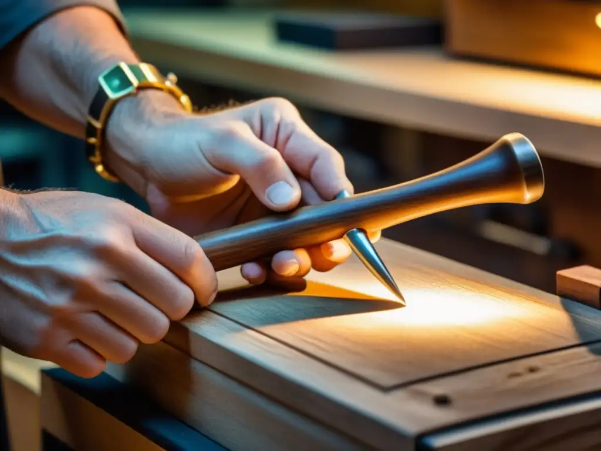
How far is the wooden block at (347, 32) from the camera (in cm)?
127.0
